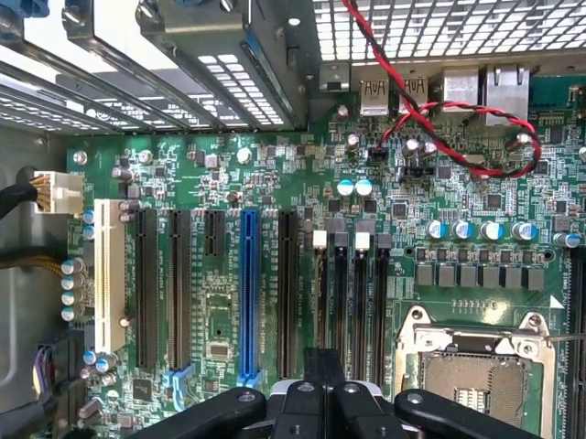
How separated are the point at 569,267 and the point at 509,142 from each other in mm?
68

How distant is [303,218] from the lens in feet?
0.640

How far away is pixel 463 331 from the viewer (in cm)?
17.8

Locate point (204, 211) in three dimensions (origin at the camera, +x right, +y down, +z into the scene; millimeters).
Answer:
(-47, -7, 193)

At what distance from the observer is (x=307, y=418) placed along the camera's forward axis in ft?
0.265

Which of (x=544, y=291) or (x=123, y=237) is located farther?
(x=123, y=237)

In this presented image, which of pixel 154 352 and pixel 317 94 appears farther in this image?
pixel 154 352

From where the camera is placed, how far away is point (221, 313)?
0.670 ft

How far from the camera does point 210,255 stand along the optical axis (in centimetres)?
20.3

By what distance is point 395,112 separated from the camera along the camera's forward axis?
0.183m

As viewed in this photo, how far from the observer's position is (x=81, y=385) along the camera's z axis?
21.4 cm

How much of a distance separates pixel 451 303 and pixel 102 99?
189mm

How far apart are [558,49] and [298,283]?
0.154 metres

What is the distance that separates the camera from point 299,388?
9.9 cm

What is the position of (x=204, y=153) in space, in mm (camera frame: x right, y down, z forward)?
(-49, -40, 201)

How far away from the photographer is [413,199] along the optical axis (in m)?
0.186

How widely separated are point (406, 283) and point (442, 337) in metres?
0.033

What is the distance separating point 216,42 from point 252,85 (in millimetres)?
33

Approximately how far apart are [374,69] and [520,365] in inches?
6.33

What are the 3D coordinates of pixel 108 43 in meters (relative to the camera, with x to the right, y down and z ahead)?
(-0.050, -0.050, 0.098)
